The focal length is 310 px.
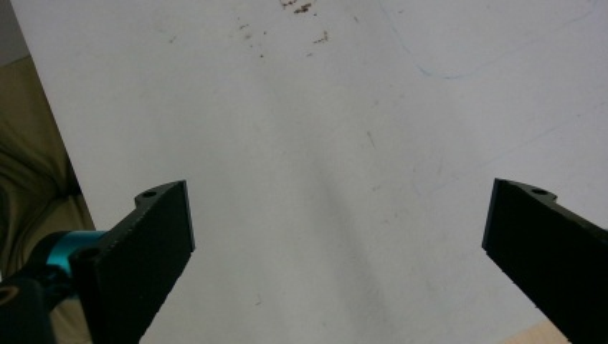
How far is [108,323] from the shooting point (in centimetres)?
6.2

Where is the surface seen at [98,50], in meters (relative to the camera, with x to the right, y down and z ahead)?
(-0.185, -0.108, 0.278)

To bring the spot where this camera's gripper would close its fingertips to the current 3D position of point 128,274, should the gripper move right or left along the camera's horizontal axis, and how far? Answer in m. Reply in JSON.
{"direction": "left", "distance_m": 0.047}

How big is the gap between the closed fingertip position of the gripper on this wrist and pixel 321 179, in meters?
0.142

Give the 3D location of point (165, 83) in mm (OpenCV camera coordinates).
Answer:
(-120, -76, 271)

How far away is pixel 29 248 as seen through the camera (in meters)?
0.364

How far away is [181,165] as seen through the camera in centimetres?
26.1

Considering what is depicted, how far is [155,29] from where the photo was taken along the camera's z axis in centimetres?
27.8

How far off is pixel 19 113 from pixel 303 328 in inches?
17.37

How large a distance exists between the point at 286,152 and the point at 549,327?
9.50 inches

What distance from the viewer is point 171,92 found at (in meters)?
0.269

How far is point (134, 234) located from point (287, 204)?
184 millimetres

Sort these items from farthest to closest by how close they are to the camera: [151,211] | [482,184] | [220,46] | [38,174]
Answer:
[38,174]
[220,46]
[482,184]
[151,211]

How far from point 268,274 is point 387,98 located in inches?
6.84

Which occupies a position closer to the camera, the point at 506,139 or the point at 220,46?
the point at 506,139

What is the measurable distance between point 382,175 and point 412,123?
0.164 feet

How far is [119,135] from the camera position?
26.7 centimetres

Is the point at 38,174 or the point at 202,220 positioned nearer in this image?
the point at 202,220

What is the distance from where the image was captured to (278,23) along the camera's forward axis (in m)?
0.273

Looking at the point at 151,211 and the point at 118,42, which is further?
the point at 118,42

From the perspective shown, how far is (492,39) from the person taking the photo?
10.32 inches

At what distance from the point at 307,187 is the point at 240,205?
0.057 metres

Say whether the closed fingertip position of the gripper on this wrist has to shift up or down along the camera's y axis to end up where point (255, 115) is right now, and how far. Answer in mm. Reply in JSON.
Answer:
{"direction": "up", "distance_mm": 54}

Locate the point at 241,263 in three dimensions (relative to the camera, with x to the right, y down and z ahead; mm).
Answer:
(-49, 73, 248)

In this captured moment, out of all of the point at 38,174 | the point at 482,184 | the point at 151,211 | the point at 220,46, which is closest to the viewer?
the point at 151,211

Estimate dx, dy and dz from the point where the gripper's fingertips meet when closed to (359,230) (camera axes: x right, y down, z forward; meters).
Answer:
(0.035, 0.040, 0.135)

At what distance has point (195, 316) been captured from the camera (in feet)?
0.803
